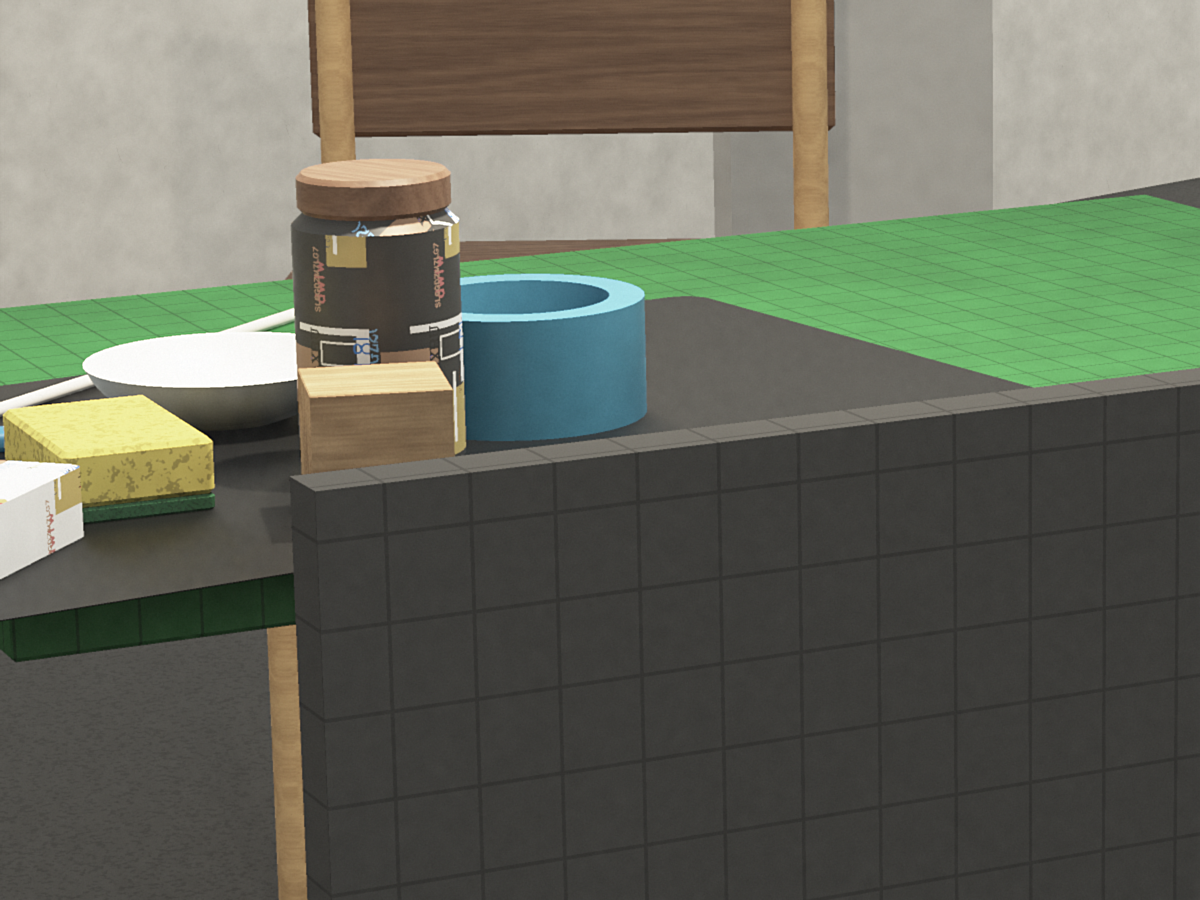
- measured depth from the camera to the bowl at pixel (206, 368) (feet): 5.5
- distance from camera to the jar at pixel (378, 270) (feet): 4.9
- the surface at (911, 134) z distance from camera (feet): 12.8
